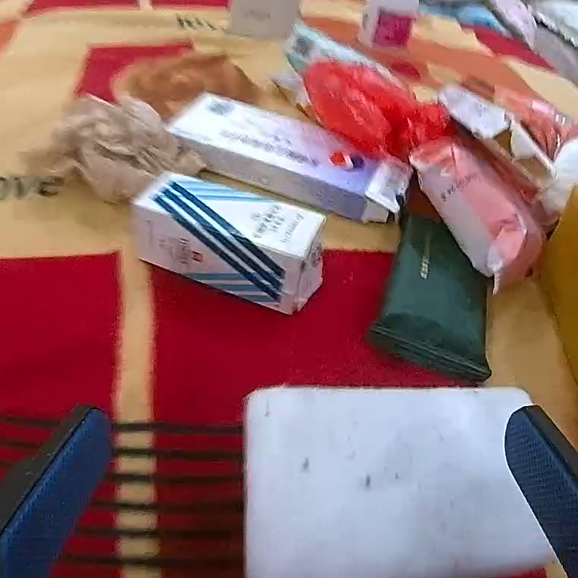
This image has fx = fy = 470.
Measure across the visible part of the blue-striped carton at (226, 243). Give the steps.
Actual span ~ 4.0 cm
Edges: (211, 288), (244, 191)
Span in pixels = sqrt((244 - 211)**2 + (288 - 191)**2) = 102 px
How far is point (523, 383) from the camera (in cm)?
17.7
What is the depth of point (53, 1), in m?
0.400
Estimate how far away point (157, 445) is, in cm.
13.8
